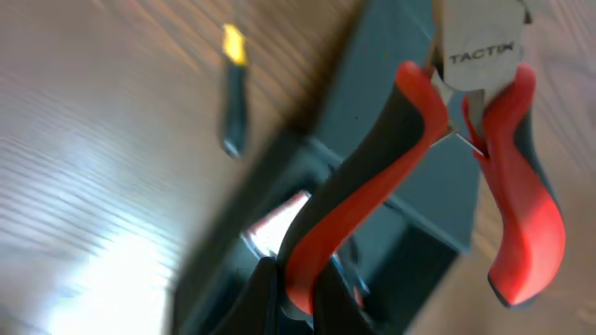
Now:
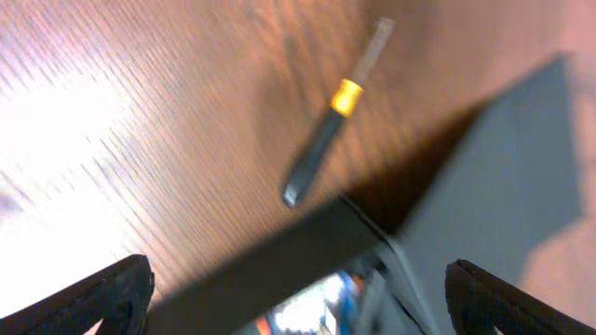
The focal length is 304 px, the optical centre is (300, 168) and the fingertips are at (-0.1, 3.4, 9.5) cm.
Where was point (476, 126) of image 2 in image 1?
[364, 17]
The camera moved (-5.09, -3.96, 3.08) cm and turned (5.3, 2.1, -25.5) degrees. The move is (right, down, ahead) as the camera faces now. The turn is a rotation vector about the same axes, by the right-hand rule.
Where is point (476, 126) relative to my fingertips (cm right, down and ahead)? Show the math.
Match in image 1: (364, 17)
Lens distortion: small
Corrected for the turn = (364, 17) rotated by (-5.3, -2.1, 25.5) degrees = (401, 88)
Disparity in x = 401 - 476 = -75 px
Pixels from centre = 401 - 300 = 101 px
Depth = (focal length · move right - pixels from centre · move ahead) / disparity = (304 · (-5.09) - 101 · 3.08) / (-75) = (-1547.36 - 311.08) / (-75) = -1858.44 / (-75) = 24.8 cm
Right of the camera ≈ 14.5 cm
Down from the camera ≈ -3.5 cm
From the fingertips = (right, down, depth) - fingertips = (14.5, -3.5, 24.8) - (-0.1, 3.4, 9.5) = (14.6, -6.9, 15.3) cm
If I closed now, would that point be between the fingertips? no
